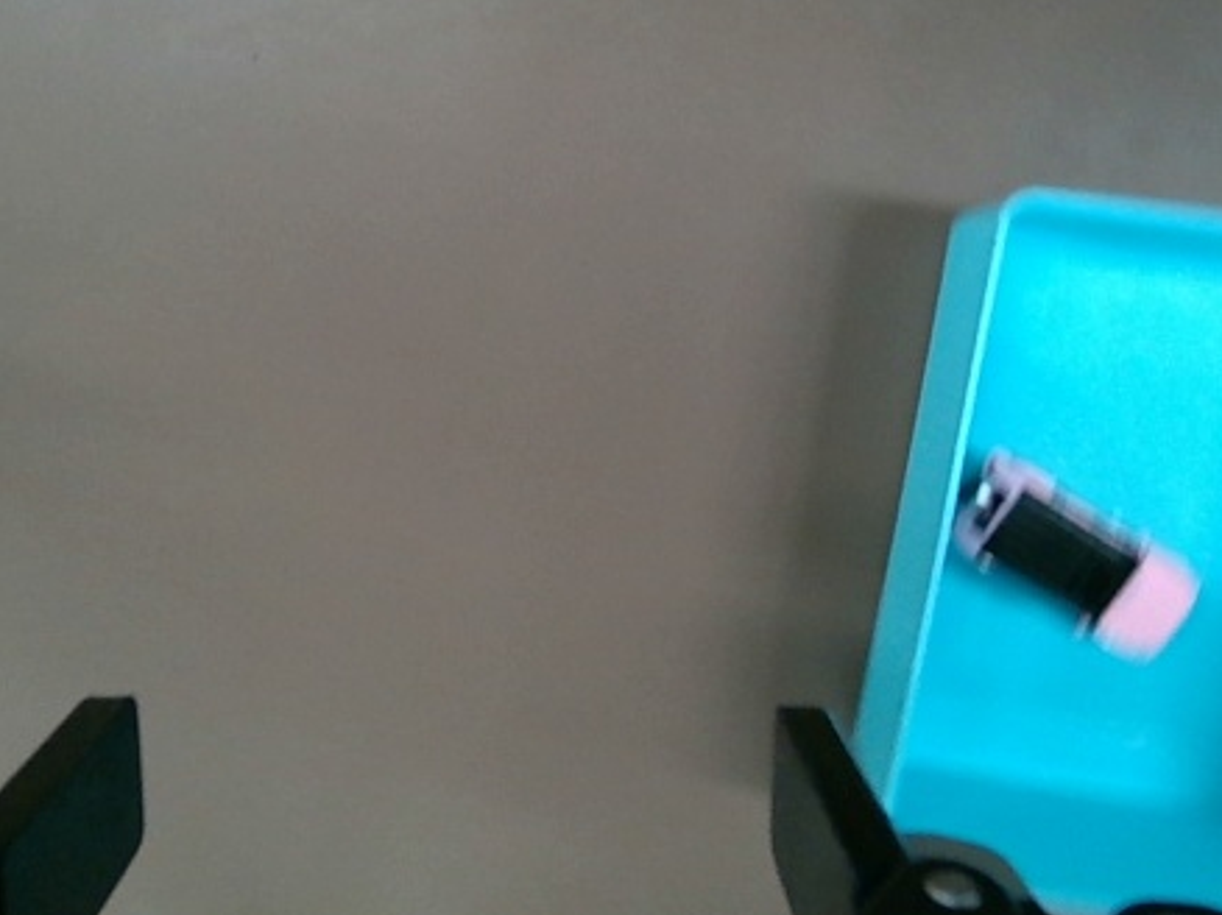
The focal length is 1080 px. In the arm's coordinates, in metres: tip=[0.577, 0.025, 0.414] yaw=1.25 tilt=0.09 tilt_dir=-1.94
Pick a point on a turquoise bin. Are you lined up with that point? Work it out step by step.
Turquoise bin: pixel (916, 584)
Where the gripper would land: (582, 360)
Gap right in the picture ~ 0.163 m
Gap up in the picture ~ -0.100 m
Picture right, in the arm's axes = (cos(yaw), sin(yaw)) = (cos(1.25), sin(1.25)) = (0.315, 0.949)
Picture up, in the arm's axes = (-sin(yaw), cos(yaw)) = (-0.949, 0.315)
Move = gap right * picture right + gap up * picture up = 0.163 * (0.315, 0.949) + (-0.100) * (-0.949, 0.315) = (0.146, 0.123) m
Goal = tip + move = (0.577, 0.025) + (0.146, 0.123) = (0.723, 0.148) m
Distance to move = sqrt(0.146**2 + 0.123**2) = 0.191 m
Lined up (within 0.02 m)? 0.191 >= 0.02, so no
